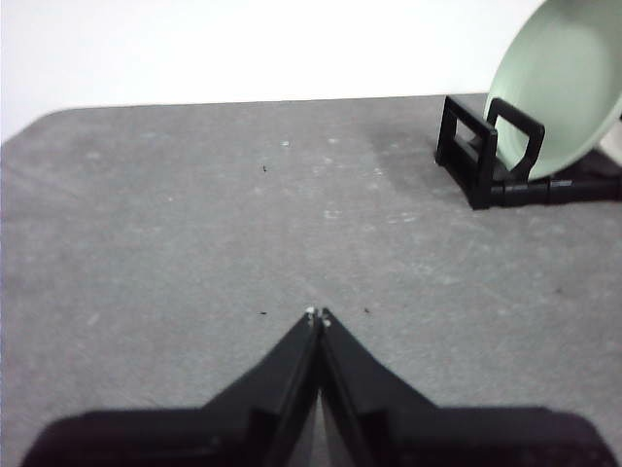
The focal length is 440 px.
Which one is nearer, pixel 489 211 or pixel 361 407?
pixel 361 407

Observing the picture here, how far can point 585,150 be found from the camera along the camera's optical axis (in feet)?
1.225

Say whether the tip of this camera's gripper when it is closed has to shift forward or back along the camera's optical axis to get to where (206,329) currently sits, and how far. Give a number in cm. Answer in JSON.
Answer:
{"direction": "forward", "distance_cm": 16.5}

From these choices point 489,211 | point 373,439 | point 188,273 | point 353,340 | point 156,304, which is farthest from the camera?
point 489,211

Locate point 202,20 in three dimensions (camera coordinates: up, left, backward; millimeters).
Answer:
(326, 177, -679)

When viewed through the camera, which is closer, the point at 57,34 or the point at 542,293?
the point at 542,293

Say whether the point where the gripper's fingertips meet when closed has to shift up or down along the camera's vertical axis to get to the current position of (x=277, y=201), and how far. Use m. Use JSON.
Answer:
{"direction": "up", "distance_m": 0.060}

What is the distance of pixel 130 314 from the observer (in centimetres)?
31.1

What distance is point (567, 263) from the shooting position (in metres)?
0.357

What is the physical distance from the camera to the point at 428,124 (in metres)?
0.649

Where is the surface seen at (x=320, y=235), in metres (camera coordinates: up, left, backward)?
(-0.002, -0.002, -0.396)

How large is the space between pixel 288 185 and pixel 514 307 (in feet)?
0.863

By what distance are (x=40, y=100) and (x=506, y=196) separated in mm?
707

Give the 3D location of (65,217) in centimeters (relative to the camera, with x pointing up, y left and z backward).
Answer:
(1.6, 24.0, -42.2)

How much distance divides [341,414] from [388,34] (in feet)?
2.414

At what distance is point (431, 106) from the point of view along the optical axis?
71.9 centimetres

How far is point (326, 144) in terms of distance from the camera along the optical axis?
583 mm

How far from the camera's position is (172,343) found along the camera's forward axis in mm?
287

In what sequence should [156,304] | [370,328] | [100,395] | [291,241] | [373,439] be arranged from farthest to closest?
[291,241]
[156,304]
[370,328]
[100,395]
[373,439]

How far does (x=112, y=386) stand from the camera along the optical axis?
259 millimetres

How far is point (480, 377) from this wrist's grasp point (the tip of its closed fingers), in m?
0.173

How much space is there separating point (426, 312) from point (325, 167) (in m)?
0.257

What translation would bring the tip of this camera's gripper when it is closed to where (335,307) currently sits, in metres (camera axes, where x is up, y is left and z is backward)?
(-0.026, -0.013, -0.183)

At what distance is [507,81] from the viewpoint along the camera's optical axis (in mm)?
506

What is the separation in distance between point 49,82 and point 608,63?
2.464 feet

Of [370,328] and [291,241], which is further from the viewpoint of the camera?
[291,241]

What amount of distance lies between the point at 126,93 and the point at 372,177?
462 millimetres
